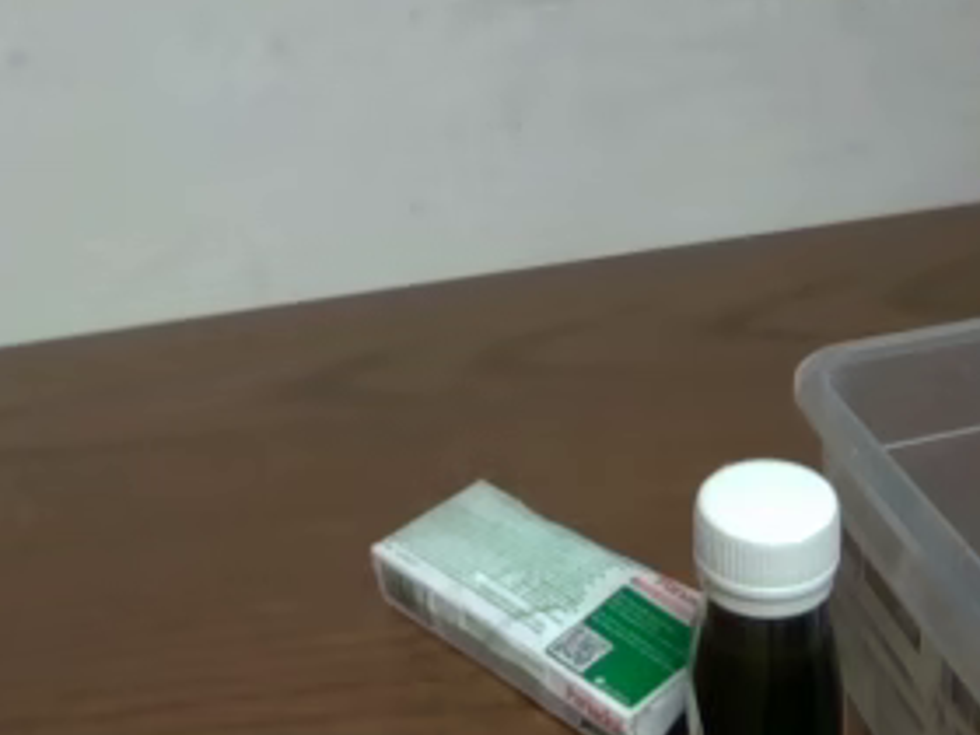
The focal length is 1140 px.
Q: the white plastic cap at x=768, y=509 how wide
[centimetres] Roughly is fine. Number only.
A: 3
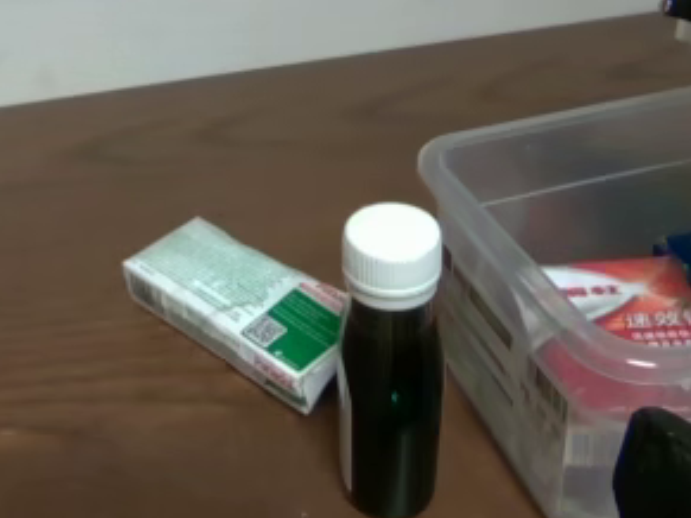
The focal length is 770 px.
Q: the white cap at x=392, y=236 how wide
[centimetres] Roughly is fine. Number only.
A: 3
